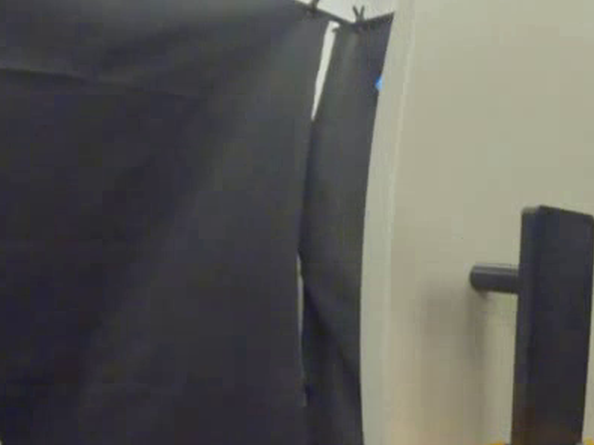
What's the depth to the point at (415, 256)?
It's 0.118 meters away.
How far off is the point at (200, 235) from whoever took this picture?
The point at (200, 235) sits about 1.004 meters away.
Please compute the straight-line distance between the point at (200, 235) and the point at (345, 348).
That's roughly 0.399 meters.
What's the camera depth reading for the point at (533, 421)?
Looks like 0.098 meters.
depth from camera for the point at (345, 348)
0.984 meters, roughly.
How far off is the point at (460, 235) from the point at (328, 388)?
Roughly 0.976 meters.
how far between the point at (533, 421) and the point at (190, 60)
I get 1.100 meters.
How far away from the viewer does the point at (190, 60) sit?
Close to 1.043 meters.
